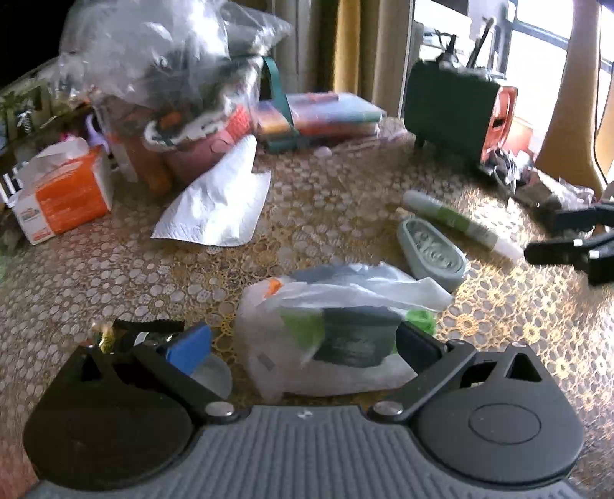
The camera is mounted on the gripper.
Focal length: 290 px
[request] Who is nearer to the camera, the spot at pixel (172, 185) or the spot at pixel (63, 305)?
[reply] The spot at pixel (63, 305)
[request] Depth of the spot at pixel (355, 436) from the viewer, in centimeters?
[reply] 5.0 cm
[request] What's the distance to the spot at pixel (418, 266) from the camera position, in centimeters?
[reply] 22.1 cm
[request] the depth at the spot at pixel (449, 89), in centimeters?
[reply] 31.2 cm
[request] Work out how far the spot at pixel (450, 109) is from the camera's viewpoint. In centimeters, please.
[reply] 32.8 cm
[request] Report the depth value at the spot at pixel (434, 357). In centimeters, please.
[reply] 9.1 cm
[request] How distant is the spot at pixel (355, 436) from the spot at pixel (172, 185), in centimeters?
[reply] 33.2 cm
